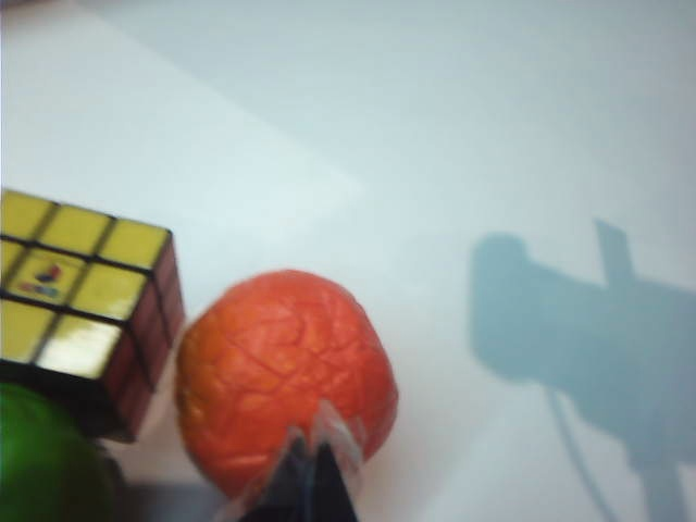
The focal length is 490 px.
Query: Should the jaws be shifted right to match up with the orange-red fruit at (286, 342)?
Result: No
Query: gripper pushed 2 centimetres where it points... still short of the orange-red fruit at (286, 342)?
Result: Yes
